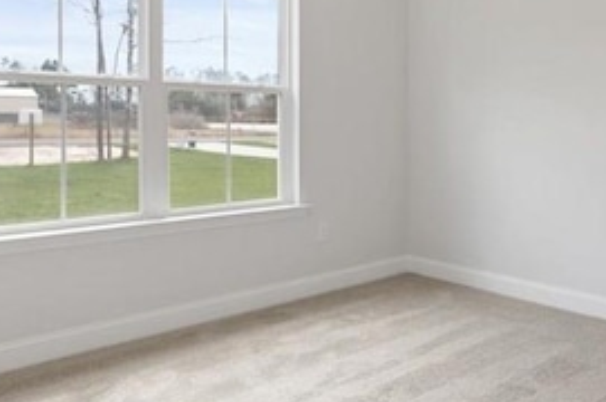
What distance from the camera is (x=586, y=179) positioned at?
359 cm

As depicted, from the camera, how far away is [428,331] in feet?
11.3

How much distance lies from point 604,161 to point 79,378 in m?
2.91

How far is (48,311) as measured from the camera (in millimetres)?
3138

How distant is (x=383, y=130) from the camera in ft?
14.6

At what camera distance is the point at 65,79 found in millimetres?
3119

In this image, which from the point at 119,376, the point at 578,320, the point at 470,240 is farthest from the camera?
the point at 470,240

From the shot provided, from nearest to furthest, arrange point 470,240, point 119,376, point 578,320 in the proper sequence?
1. point 119,376
2. point 578,320
3. point 470,240

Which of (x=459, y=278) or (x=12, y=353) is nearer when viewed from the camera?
(x=12, y=353)

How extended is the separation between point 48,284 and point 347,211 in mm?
1942

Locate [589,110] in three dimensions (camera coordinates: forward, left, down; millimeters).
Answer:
(3540, -1677, -532)

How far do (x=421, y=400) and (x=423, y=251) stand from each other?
207 cm

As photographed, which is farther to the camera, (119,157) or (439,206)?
(439,206)

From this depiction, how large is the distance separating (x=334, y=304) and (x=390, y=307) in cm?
34

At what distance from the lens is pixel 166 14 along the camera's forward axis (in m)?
3.47

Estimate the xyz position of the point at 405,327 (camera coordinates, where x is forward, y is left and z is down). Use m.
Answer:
(3.51, -0.57, 0.67)

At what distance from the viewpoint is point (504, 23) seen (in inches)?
154

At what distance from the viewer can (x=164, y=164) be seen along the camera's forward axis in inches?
137

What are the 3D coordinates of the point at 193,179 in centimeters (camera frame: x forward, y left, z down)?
(368, 61, -14)

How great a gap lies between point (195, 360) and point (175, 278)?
59 centimetres

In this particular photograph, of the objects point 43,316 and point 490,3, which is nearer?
point 43,316

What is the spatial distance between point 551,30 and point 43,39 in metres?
2.82

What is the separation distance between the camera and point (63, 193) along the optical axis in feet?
10.6
